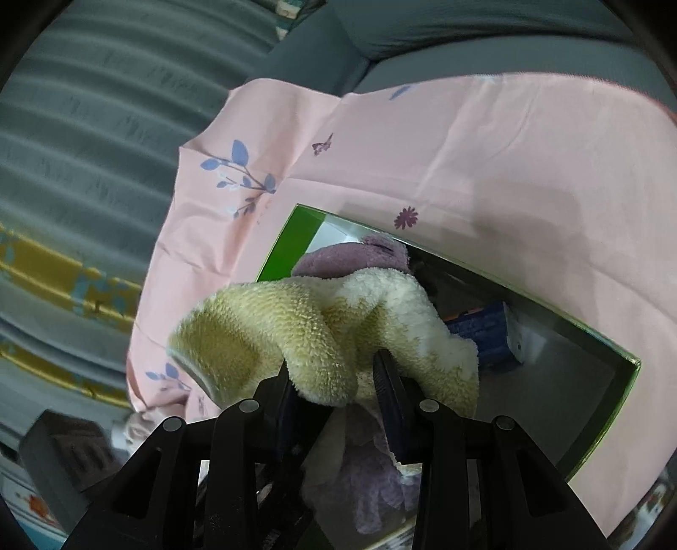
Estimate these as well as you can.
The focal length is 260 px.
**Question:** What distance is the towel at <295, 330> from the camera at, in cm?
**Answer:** 9.4

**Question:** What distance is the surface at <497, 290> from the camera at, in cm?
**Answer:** 9.9

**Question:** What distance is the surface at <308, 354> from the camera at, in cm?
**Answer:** 9.0

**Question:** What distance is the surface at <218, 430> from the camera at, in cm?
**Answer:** 6.1

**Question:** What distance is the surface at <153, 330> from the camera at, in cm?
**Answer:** 55.6

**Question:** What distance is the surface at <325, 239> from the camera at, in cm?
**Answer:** 26.6

